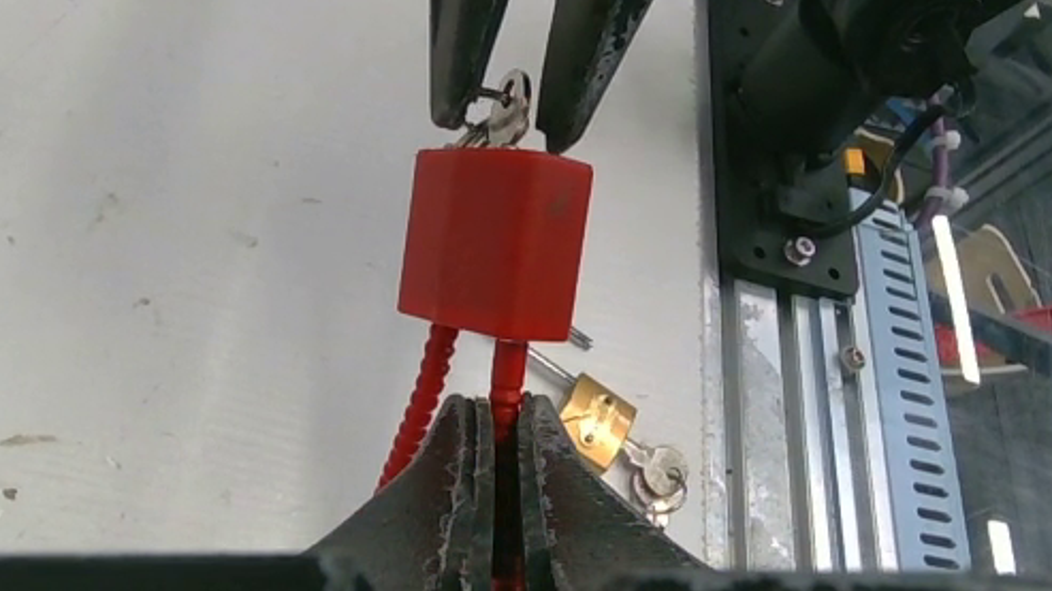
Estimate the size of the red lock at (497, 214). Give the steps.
Real span ~ 2.9 cm
Edge pixels: (482, 334), (506, 150)
Span in the image = sqrt((506 - 482)**2 + (334 - 150)**2) = 186 px
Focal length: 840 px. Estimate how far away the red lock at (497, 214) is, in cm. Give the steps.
Distance from the camera = focal length * real span / span in the image = 840 * 2.9 / 186 = 13.1 cm
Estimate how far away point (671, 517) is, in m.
0.311
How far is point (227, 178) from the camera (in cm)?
31.4
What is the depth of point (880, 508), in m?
0.346
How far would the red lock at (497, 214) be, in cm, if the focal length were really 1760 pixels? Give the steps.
Distance from the camera = focal length * real span / span in the image = 1760 * 2.9 / 186 = 27.4 cm
